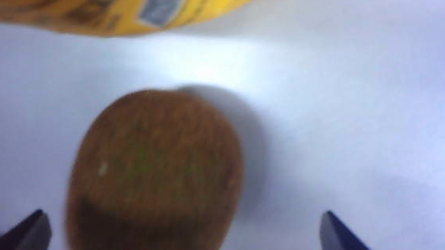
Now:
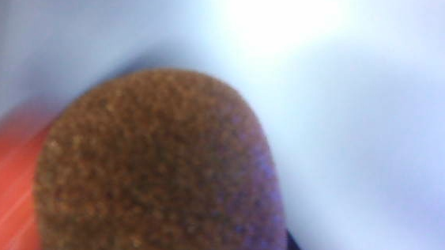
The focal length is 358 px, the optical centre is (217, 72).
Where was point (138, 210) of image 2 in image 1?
moved
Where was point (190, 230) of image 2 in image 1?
moved
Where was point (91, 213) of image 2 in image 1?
moved
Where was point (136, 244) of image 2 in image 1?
moved
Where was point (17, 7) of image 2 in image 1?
out of view
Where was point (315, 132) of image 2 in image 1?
out of view
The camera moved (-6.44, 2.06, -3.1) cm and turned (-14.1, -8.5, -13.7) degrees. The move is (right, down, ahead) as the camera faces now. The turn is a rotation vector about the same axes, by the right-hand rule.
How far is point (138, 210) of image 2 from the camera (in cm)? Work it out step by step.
In image 1: it moved, so can't triangulate
Depth ≈ 8.1 cm
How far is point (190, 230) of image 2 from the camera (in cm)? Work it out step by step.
In image 1: it moved, so can't triangulate
Depth ≈ 8.2 cm
